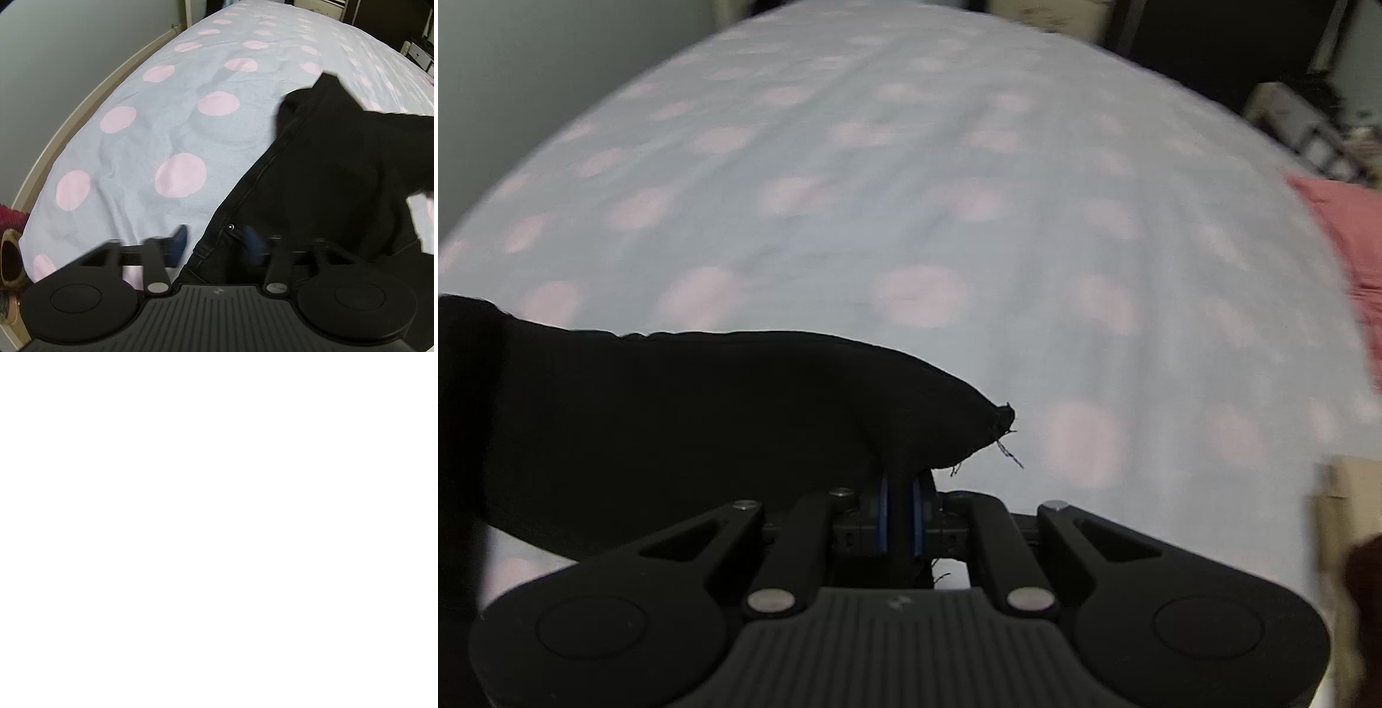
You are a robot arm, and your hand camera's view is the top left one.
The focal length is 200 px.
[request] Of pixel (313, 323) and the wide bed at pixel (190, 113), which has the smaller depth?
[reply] pixel (313, 323)
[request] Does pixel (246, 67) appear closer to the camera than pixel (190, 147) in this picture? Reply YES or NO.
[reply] NO
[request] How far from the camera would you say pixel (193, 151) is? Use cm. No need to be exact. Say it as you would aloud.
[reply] twenty-nine centimetres
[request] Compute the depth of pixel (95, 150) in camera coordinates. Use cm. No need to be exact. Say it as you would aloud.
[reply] twenty-nine centimetres
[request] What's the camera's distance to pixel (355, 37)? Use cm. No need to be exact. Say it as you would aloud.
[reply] sixty-six centimetres
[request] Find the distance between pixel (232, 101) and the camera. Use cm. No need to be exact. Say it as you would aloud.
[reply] thirty-four centimetres
